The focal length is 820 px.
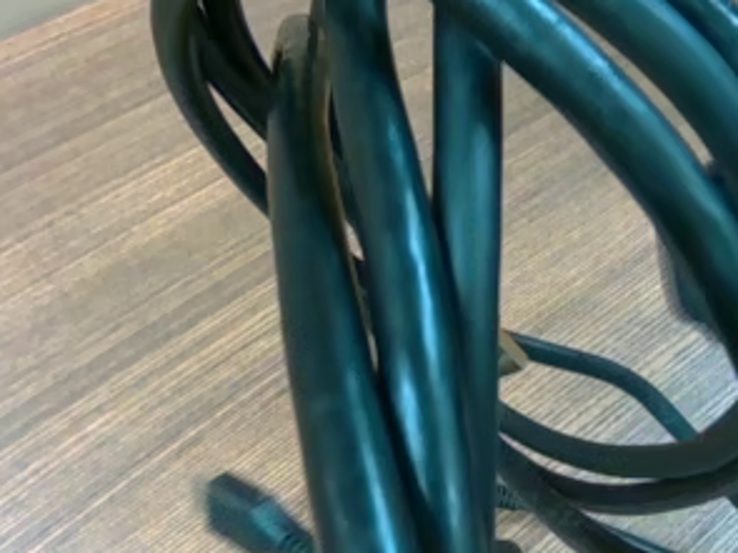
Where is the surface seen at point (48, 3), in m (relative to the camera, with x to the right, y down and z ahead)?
(-0.180, -0.155, 0.487)

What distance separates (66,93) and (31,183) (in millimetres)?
62

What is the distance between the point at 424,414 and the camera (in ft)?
0.207

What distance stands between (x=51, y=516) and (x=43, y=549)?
13mm

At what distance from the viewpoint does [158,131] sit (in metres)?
0.436

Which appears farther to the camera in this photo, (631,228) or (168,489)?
(631,228)

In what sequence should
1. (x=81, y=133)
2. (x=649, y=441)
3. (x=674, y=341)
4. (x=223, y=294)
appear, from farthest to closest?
(x=81, y=133) → (x=223, y=294) → (x=674, y=341) → (x=649, y=441)

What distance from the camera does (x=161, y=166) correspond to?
16.66 inches

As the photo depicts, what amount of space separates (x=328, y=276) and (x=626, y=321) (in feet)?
1.037

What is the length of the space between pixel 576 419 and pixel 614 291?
0.068 metres

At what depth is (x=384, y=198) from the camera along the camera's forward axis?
6.5cm

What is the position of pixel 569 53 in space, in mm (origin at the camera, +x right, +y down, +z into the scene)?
(16, -18, 65)

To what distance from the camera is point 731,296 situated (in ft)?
0.232

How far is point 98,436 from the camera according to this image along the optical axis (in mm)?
345

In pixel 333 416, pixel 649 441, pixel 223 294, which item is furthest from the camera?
pixel 223 294

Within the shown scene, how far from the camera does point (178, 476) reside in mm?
333

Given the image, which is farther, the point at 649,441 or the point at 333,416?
the point at 649,441

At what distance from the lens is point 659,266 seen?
37.4 cm

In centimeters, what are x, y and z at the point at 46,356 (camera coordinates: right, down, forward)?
(-13.7, 3.5, 36.7)

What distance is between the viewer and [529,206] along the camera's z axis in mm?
397

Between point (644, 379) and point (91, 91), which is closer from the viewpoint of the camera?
point (644, 379)

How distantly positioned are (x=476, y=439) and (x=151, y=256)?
0.347 metres

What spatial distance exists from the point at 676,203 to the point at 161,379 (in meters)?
0.314
